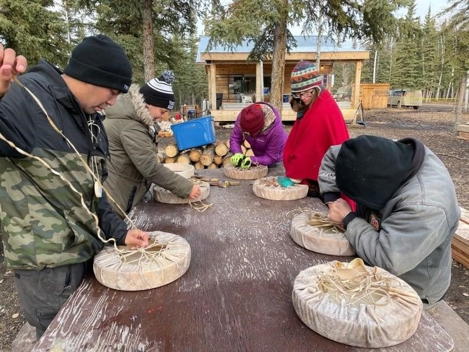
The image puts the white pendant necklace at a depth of 1.55 meters.
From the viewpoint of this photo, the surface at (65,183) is 1.40 meters away.
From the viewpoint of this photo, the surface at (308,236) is 1.60 meters away.
